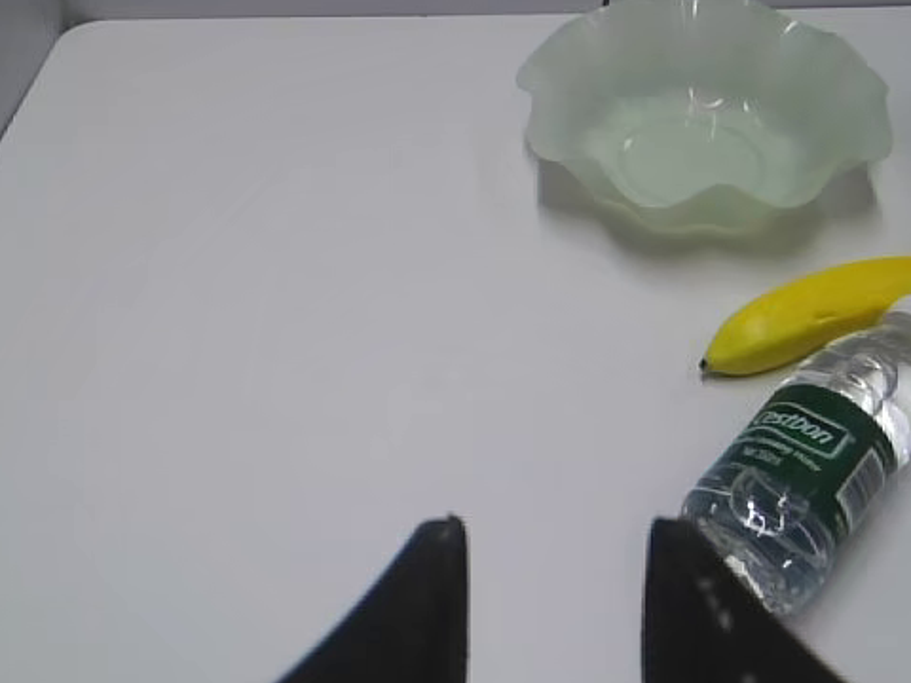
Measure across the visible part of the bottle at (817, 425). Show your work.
Physical size ≈ 5.6 cm
Opposite edges: (776, 390), (884, 482)
Size in pixels = sqrt((884 - 776)^2 + (482 - 390)^2) = 142 px
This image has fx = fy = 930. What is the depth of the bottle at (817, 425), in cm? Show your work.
Distance from the camera = focal length * physical size / size in pixels = 930 * 5.6 / 142 = 36.7 cm
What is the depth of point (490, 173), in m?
0.57
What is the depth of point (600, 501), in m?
0.41
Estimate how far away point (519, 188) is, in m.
0.56
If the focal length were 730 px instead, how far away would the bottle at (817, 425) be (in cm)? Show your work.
Distance from the camera = focal length * physical size / size in pixels = 730 * 5.6 / 142 = 28.8 cm
